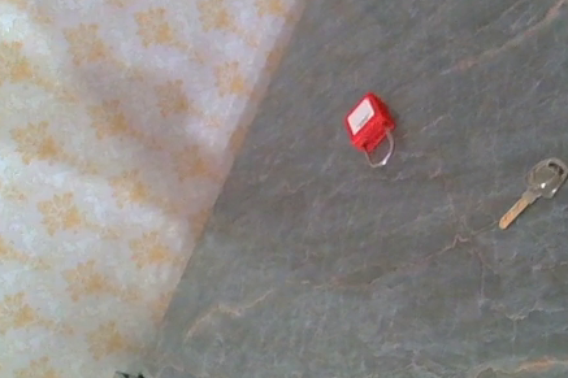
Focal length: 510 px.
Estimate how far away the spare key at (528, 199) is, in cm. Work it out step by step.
Physical span: about 5.2 cm
Edge pixels: (505, 229), (560, 160)
Span in the image = sqrt((560 - 505)^2 + (229 - 160)^2) = 88 px
Depth = focal length * physical span / span in the image = 510 * 5.2 / 88 = 30.1 cm
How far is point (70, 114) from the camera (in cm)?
65.3
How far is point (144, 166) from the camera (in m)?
0.717
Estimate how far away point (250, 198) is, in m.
0.624
